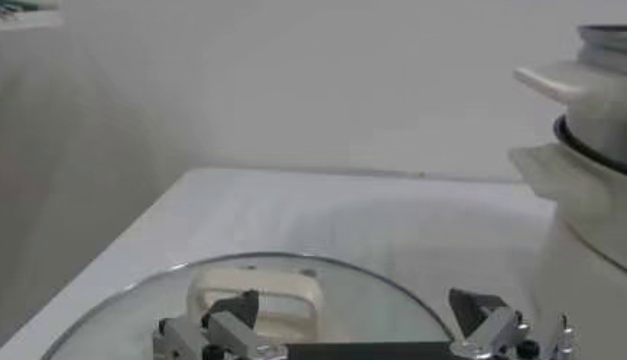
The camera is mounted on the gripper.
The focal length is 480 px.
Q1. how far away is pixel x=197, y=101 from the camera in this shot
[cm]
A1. Depth: 66.5 cm.

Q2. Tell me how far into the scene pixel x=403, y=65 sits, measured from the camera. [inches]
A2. About 24.1 in.

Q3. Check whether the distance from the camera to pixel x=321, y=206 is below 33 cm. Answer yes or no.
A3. No

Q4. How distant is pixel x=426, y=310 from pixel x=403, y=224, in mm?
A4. Just about 162 mm.

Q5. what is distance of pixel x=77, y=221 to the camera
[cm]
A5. It's roughly 76.4 cm from the lens.

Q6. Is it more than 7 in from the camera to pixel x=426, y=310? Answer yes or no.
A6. Yes

